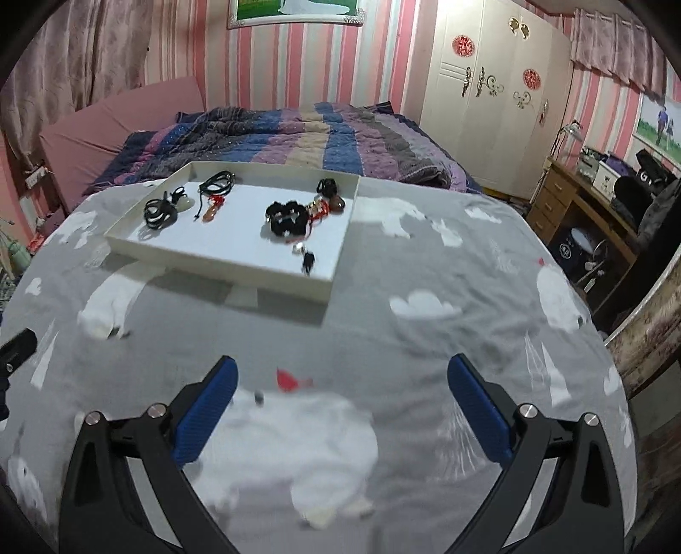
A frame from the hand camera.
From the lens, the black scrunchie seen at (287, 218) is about 12.6 in away.
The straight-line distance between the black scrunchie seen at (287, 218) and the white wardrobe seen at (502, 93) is 101.0 in.
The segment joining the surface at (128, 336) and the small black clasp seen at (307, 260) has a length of 8.6 in.
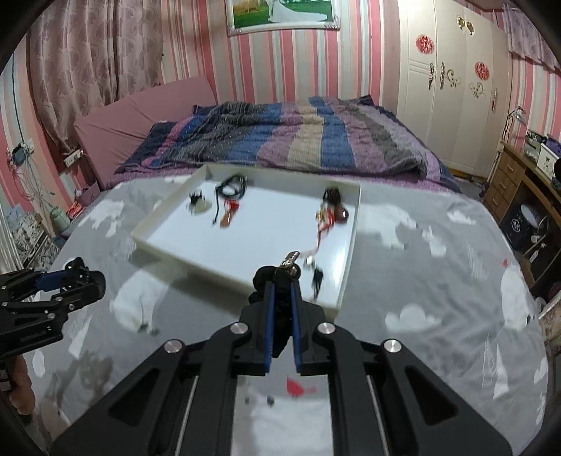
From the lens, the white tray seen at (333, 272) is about 10.8 in away.
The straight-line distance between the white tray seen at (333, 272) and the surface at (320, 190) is 6.6 in.
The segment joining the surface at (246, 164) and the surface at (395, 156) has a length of 29.7 in.
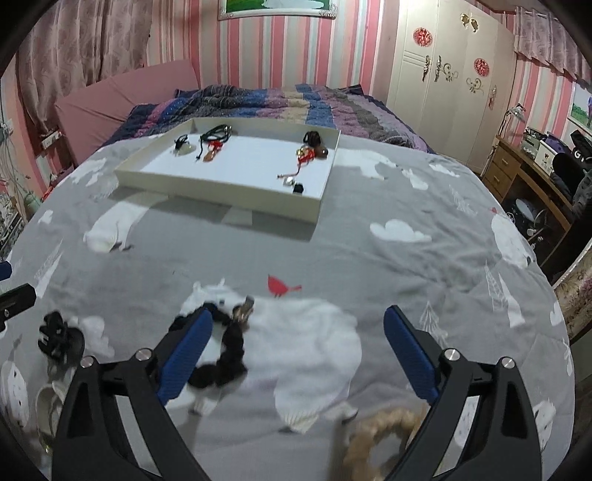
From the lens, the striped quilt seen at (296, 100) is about 55.7 in away.
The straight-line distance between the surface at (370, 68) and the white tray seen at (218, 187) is 112.6 in.
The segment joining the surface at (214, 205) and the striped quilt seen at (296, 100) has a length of 59.6 in.
